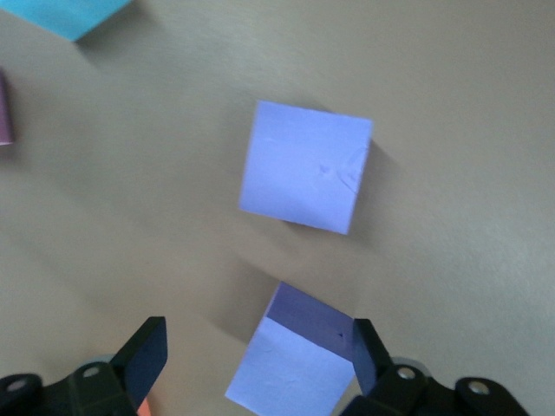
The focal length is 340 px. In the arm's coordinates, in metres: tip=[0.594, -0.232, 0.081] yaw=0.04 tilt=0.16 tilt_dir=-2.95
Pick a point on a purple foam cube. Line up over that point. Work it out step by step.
Purple foam cube: pixel (307, 153)
Spot straight below the gripper: (274, 306)
Offset right in the picture ≈ 0.023 m
Offset up in the picture ≈ 0.090 m
Picture right, in the arm's axes = (cos(yaw), sin(yaw)) = (cos(0.04), sin(0.04)) = (0.999, 0.040)
Picture up, in the arm's axes = (-sin(yaw), cos(yaw)) = (-0.040, 0.999)
Move = offset right · picture right + offset up · picture up = 0.023 · (0.999, 0.040) + 0.090 · (-0.040, 0.999) = (0.019, 0.091) m
New position = tip + move = (0.594, -0.232) + (0.019, 0.091) = (0.613, -0.141) m
Length of the move = √(0.019² + 0.091²) = 0.093 m
Lined up to begin with (within 0.02 m)? 0.093 ≥ 0.02, so no
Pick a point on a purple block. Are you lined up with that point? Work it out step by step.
Purple block: pixel (6, 139)
Spot straight below the gripper: (274, 306)
Offset right in the picture ≈ -0.225 m
Offset up in the picture ≈ 0.113 m
Picture right, in the arm's axes = (cos(yaw), sin(yaw)) = (cos(0.04), sin(0.04)) = (0.999, 0.040)
Picture up, in the arm's axes = (-sin(yaw), cos(yaw)) = (-0.040, 0.999)
Move = offset right · picture right + offset up · picture up = -0.225 · (0.999, 0.040) + 0.113 · (-0.040, 0.999) = (-0.229, 0.104) m
New position = tip + move = (0.594, -0.232) + (-0.229, 0.104) = (0.365, -0.128) m
Length of the move = √((-0.229)² + 0.104²) = 0.252 m
Lined up (within 0.02 m)? 0.252 ≥ 0.02, so no
